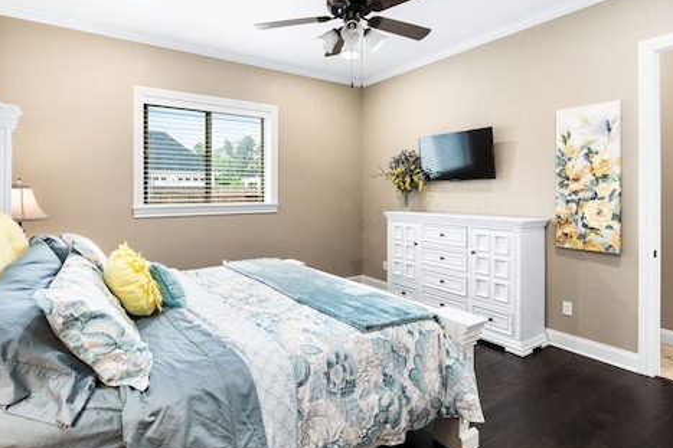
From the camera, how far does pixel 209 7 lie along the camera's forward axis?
3.11m

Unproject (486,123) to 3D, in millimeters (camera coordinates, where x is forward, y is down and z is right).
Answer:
(3945, -1024, 1492)

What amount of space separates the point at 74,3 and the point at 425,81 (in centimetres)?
356

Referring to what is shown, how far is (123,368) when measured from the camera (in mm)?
1239

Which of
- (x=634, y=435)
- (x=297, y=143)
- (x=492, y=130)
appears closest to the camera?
(x=634, y=435)

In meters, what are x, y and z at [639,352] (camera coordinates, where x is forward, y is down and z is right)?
(3.08, 0.93, 2.21)

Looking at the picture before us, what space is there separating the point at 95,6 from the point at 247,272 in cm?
258

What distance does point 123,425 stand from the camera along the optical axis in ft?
3.81

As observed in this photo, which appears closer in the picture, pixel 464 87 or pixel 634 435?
pixel 634 435

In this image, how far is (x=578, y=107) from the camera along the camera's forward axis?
10.7 feet

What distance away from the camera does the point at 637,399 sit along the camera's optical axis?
2.71 meters

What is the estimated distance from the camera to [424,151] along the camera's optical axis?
447cm

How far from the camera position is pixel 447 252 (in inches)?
153

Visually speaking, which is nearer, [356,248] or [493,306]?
[493,306]

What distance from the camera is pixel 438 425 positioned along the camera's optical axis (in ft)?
7.09

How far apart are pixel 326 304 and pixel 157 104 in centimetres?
295

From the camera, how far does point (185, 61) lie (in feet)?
12.7

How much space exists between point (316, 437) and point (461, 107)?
3602mm

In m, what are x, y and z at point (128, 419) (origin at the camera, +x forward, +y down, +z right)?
(1.16, 0.58, -0.62)

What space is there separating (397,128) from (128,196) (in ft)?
10.5

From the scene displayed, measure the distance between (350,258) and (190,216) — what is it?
7.40 ft

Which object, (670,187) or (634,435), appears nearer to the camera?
(634,435)

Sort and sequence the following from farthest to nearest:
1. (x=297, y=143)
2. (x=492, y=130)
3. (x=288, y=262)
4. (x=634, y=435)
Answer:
(x=297, y=143)
(x=492, y=130)
(x=288, y=262)
(x=634, y=435)
